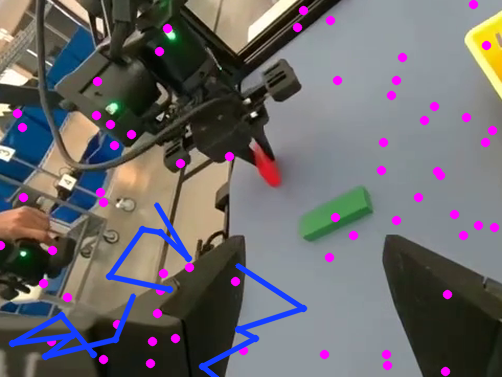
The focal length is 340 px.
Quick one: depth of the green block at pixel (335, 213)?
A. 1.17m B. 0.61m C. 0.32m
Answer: C.
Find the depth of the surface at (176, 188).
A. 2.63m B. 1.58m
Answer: A.
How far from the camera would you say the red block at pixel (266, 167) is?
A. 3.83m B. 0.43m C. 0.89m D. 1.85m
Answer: B.
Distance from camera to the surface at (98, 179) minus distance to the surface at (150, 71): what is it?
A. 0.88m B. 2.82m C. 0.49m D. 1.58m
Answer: B.
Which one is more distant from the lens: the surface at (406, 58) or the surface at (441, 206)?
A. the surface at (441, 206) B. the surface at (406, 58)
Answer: B.
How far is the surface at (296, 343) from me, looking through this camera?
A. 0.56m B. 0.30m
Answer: B.
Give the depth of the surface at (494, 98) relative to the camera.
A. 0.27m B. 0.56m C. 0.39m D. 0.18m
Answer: A.
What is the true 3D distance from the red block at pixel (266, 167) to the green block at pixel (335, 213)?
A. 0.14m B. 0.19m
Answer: A.
